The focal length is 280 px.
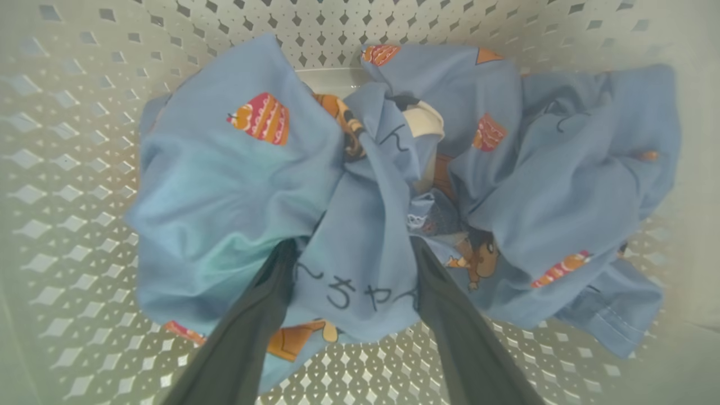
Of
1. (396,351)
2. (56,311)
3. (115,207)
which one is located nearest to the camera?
(56,311)

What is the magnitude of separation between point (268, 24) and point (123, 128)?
0.297 ft

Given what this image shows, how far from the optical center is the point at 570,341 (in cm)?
15.8

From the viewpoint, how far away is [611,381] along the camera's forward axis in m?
0.14

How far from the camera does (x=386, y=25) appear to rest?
14.3cm

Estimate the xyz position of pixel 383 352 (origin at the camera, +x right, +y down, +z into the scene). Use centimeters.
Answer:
(1.7, 11.5, 20.3)

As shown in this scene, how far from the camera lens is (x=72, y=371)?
0.12 m

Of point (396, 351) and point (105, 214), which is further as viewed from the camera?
point (396, 351)

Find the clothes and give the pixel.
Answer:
[235,185]

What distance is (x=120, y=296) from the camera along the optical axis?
141 millimetres

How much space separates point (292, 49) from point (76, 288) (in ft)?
0.51

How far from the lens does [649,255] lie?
131 millimetres

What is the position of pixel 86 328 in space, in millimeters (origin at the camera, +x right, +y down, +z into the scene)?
(-129, 64, 126)

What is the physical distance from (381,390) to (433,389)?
0.03m

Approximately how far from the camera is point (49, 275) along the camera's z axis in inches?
4.58

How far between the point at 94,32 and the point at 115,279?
0.389ft

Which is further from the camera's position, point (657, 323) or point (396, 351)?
point (396, 351)

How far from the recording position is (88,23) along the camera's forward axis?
0.363 ft
